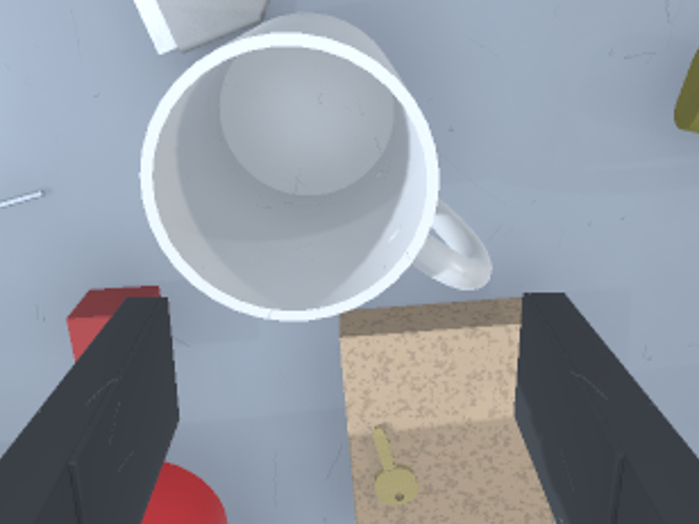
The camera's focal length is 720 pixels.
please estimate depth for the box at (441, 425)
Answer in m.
Approx. 0.30 m.
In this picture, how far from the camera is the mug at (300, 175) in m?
Approx. 0.29 m.
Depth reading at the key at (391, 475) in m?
Approx. 0.31 m.
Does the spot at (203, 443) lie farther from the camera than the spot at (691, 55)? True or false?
True.
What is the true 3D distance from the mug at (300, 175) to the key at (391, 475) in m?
Approx. 0.13 m.
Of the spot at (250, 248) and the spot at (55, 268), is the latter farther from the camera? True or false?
True.
